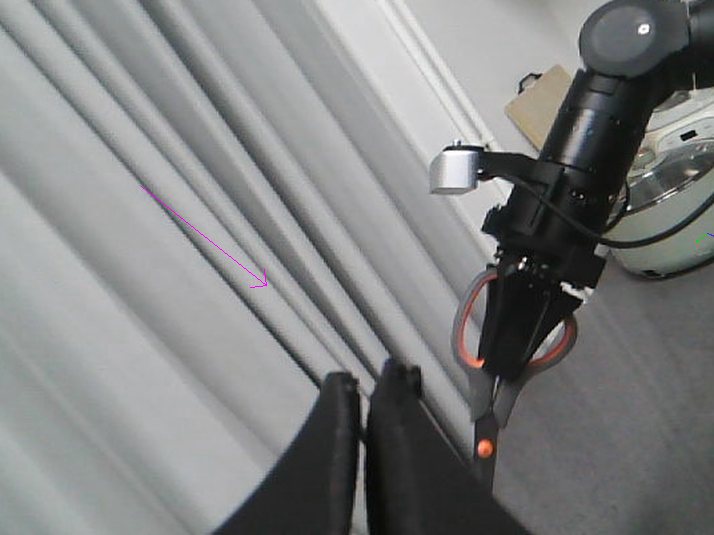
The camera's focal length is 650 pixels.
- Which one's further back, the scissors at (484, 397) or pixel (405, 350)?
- Pixel (405, 350).
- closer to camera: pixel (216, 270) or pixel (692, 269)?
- Pixel (216, 270).
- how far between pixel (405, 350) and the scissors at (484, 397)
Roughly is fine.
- 53 cm.
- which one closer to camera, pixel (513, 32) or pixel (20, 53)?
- Pixel (20, 53).
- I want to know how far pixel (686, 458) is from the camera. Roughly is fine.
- 71 cm.
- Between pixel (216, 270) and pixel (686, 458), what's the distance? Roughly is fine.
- 56 cm.
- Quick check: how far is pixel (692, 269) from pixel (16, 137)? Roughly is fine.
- 99 cm.
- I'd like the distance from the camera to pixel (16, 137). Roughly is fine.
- 67 cm.
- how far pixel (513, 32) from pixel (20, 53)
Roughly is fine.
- 99 cm.
